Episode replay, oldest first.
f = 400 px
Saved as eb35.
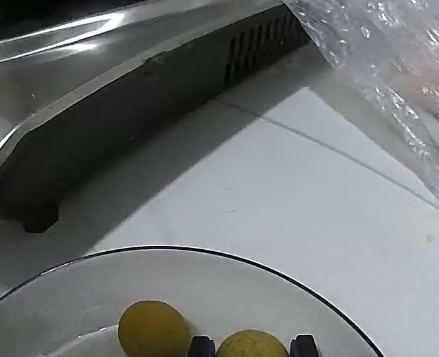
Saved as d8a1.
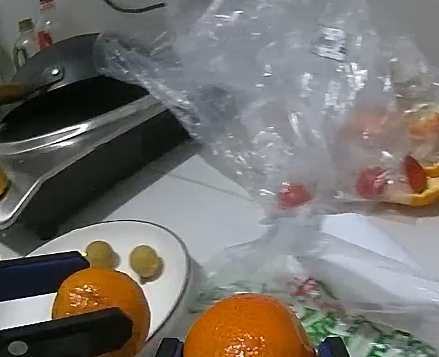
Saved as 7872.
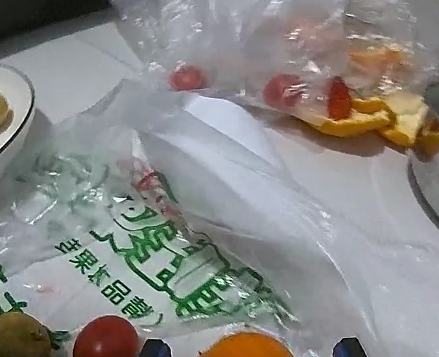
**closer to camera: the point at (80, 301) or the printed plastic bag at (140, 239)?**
the point at (80, 301)

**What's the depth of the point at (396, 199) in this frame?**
around 26.0 centimetres

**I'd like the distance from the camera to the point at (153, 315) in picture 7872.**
around 16.5 centimetres

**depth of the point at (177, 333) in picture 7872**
around 16.0 centimetres

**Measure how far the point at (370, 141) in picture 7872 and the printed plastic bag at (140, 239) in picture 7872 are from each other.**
around 20.9 centimetres

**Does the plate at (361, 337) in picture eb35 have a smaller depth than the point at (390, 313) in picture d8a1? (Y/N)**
Y

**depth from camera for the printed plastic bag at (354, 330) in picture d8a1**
around 22.7 centimetres

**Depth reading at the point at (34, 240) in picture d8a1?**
around 40.6 centimetres

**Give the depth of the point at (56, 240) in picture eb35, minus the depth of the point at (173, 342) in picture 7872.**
4.8 centimetres

